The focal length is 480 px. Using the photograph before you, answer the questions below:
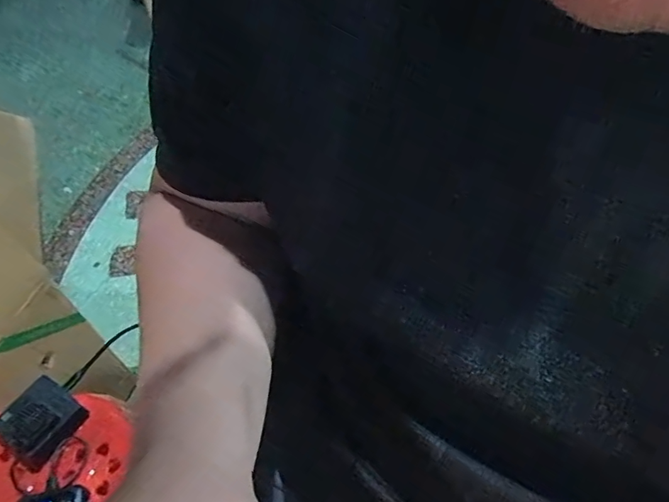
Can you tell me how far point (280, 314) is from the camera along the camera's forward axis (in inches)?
12.46

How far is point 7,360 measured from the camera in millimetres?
684

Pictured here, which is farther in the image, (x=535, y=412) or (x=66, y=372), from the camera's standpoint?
(x=66, y=372)

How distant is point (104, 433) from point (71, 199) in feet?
3.380

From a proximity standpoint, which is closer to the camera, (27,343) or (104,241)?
(27,343)

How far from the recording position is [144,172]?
1.504 meters

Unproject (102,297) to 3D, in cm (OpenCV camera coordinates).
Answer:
(-59.8, 11.9, 123.3)

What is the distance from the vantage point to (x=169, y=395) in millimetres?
205

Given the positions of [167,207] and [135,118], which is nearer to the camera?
[167,207]

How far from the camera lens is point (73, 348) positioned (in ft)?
2.678

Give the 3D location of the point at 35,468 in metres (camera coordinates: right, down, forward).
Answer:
(-0.340, 0.248, 0.545)

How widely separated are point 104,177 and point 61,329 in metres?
0.777

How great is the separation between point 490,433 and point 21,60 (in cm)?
172.6

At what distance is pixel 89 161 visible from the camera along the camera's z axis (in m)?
1.481

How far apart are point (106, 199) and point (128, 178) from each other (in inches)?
3.78

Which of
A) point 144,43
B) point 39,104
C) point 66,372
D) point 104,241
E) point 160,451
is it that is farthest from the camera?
point 144,43

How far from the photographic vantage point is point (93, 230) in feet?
4.340

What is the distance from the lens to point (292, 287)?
321 mm

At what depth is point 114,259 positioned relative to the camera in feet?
4.267

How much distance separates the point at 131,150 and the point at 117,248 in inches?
14.79

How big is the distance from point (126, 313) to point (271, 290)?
41.10 inches

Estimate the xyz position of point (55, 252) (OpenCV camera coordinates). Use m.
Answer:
(-0.740, 0.004, 1.269)

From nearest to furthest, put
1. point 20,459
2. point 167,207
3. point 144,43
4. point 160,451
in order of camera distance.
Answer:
point 160,451
point 167,207
point 20,459
point 144,43
